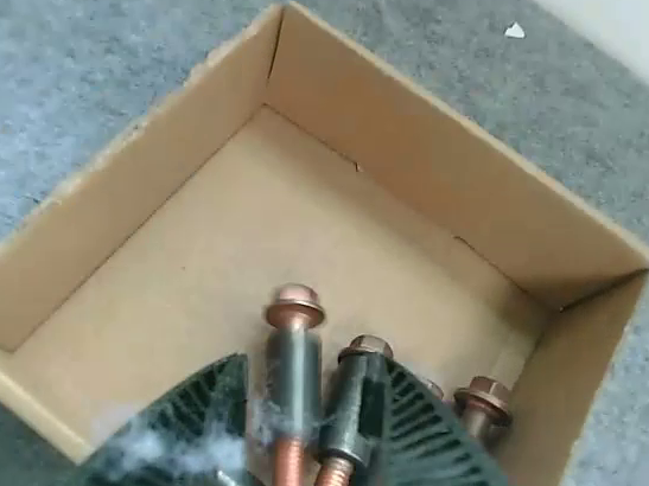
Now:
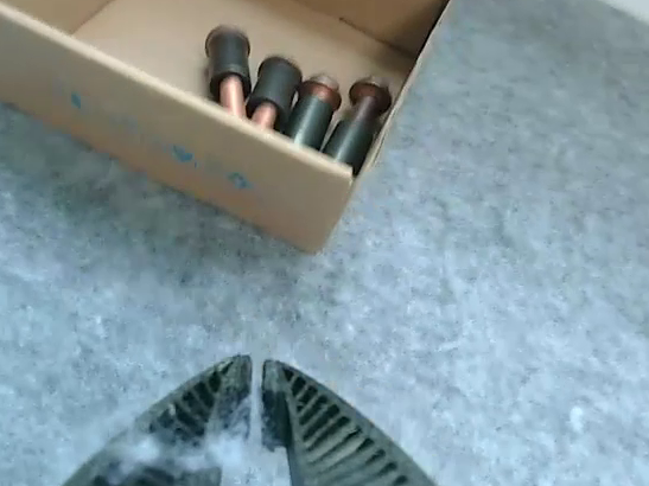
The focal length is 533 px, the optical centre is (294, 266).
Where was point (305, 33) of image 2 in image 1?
[408, 262]
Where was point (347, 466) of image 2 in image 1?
on the gripper
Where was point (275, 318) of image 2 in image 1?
out of view
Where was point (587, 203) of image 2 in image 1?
out of view
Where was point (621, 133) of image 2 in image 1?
out of view
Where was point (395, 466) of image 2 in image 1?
on the gripper
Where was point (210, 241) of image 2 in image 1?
out of view
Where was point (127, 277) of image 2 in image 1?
out of view
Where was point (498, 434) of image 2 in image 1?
out of view
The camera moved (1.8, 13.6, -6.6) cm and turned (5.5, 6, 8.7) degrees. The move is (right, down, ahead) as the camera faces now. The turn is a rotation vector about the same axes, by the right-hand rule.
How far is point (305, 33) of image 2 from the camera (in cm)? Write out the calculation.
Same point in image 1: (408, 262)
Lens distortion: small
Without the rotation = (408, 262) rotated by (-5.5, -6, -8.7) degrees = (353, 300)
Shift in y = 300 - 33 = 267 px
Pixels from centre = 300 - 266 = 34 px
Depth = (focal length * move down - pixels from centre * move ahead) / shift = (533 * 13.6 - 34 * (-6.6)) / 267 = (7248.8 - (-224.4)) / 267 = 7473.2 / 267 = 28.0 cm
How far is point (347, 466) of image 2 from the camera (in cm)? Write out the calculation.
Same point in image 1: it moves with the camera, so can't triangulate
Depth: about 9.2 cm
